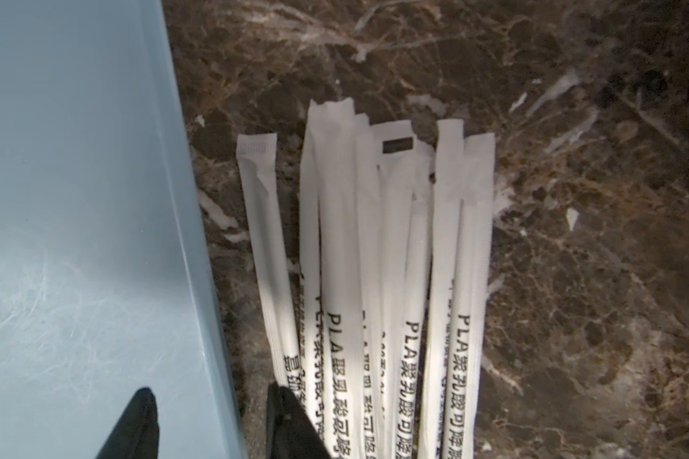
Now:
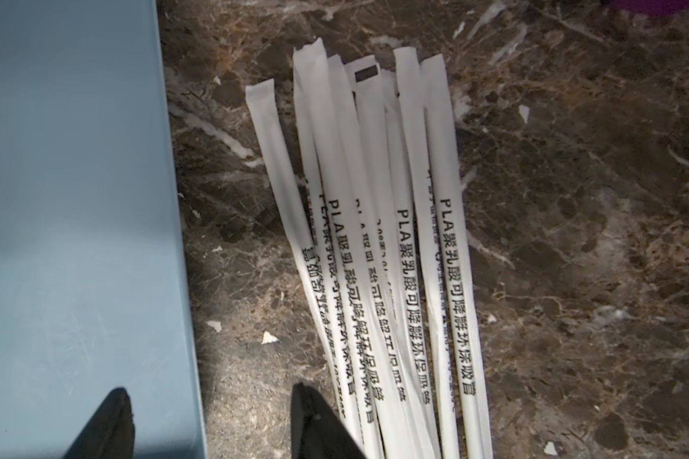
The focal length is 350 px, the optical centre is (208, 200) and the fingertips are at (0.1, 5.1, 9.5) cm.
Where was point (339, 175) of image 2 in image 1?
[345, 277]
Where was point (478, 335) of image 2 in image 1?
out of view
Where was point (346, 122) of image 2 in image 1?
[364, 206]
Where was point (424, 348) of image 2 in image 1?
out of view
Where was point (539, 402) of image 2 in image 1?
out of view
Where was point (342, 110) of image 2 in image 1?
[361, 191]
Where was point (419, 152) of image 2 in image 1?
[446, 256]
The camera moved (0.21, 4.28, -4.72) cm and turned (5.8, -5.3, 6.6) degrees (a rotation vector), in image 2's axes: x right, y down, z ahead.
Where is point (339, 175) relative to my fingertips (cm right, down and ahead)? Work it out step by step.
In image 1: (345, 277)
Lens distortion: small
Corrected for the turn = (345, 277) rotated by (-5.8, 5.3, -6.6) degrees = (399, 300)
Parallax in y = 300 − 175 = 125 px
Pixels from centre = 300 − 200 = 100 px
Depth = (focal length × move down − pixels from centre × move ahead) / parallax = (350 × 4.28 − 100 × (-4.72)) / 125 = (1498 − (-472)) / 125 = 1970 / 125 = 15.8 cm
Right of the camera = (x − centre x) × depth / focal length = (339 − 208) × 15.8 / 350 = 5.9 cm
Down from the camera = (y − centre y) × depth / focal length = (175 − 200) × 15.8 / 350 = -1.1 cm
From the fingertips = (right, down, depth) − fingertips = (5.9, -1.1, 15.8) − (0.1, 5.1, 9.5) = (5.8, -6.2, 6.3) cm
Between the fingers? no
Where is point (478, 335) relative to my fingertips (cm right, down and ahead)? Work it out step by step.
In image 1: out of view, so can't triangulate
Depth ≈ 17.1 cm
Right of the camera ≈ 13.2 cm
Down from the camera ≈ 6.1 cm
From the fingertips = (right, down, depth) − fingertips = (13.2, 6.1, 17.1) − (0.1, 5.1, 9.5) = (13.1, 1.0, 7.6) cm
Between the fingers? no
